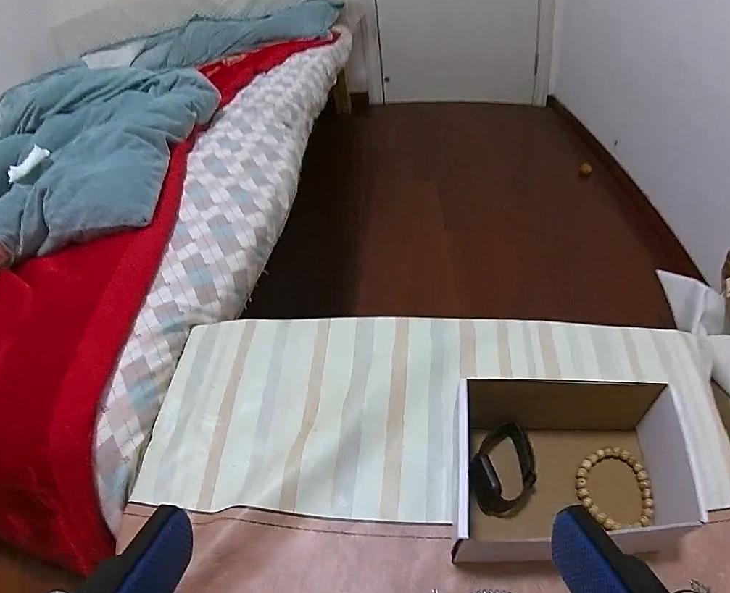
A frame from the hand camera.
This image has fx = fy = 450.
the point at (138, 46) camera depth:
169.4 centimetres.
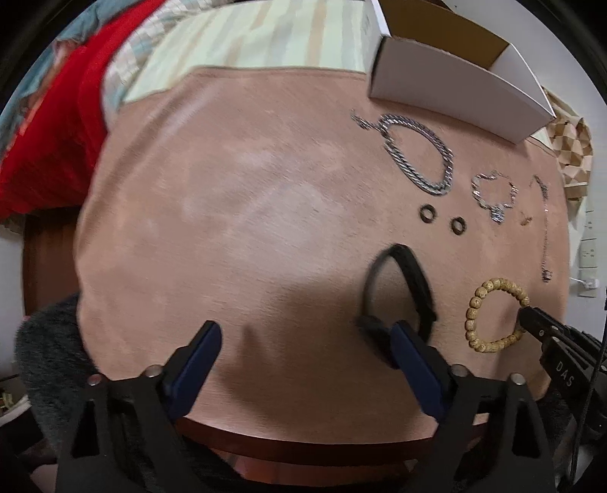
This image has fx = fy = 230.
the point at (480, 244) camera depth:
15.0 centimetres.
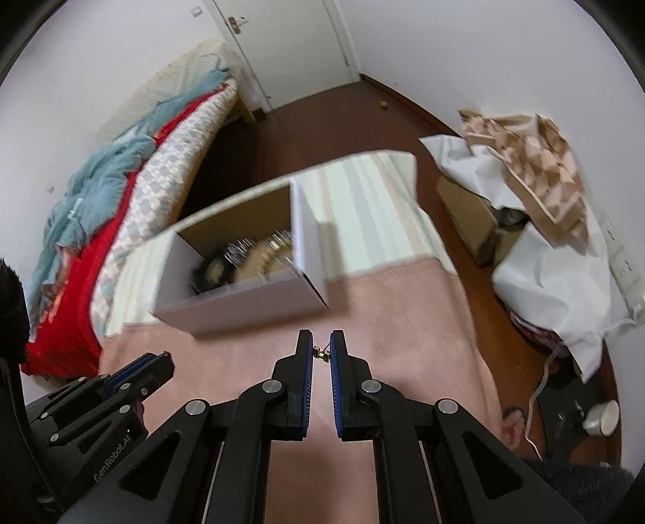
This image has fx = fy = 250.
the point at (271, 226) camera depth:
30.1 centimetres.
